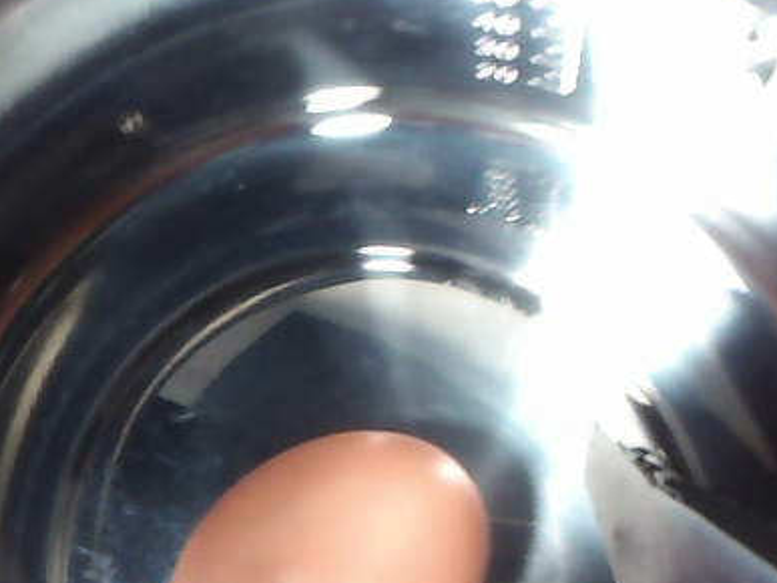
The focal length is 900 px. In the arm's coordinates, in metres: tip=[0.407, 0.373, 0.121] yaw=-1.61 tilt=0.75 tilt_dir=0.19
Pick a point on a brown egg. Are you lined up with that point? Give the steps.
Brown egg: pixel (330, 565)
Where the gripper would land if lowered straight down: (296, 472)
Offset right in the picture ≈ 0.005 m
Offset up in the picture ≈ -0.014 m
Picture right, in the arm's axes = (cos(yaw), sin(yaw)) = (cos(-1.61), sin(-1.61)) = (-0.039, -0.999)
Picture up, in the arm's axes = (-sin(yaw), cos(yaw)) = (0.999, -0.039)
Move = offset right × picture right + offset up × picture up = 0.005 × (-0.039, -0.999) + (-0.014) × (0.999, -0.039) = (-0.014, -0.004) m
New position = tip + move = (0.407, 0.373) + (-0.014, -0.004) = (0.393, 0.369) m
Distance to move = √((-0.014)² + (-0.004)²) = 0.015 m
Lined up (within 0.02 m)? 0.015 < 0.02, so yes
